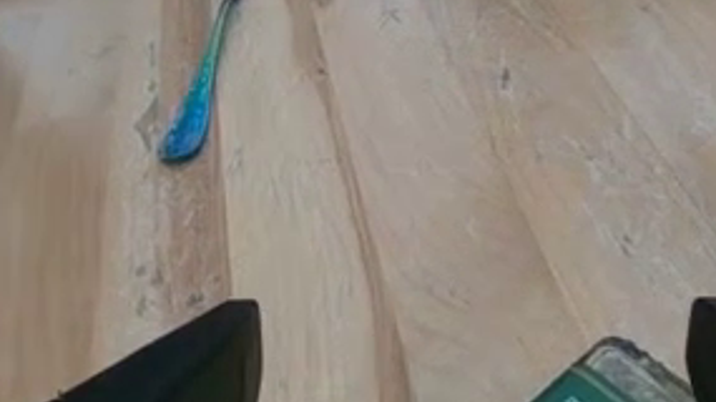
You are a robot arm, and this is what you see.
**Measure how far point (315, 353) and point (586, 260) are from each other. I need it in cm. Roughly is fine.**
8

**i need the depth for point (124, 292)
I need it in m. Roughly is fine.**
0.27

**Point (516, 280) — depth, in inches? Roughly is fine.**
9

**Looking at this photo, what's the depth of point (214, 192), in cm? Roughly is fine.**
29

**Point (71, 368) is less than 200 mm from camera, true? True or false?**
False.

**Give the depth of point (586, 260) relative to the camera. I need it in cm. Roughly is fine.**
23

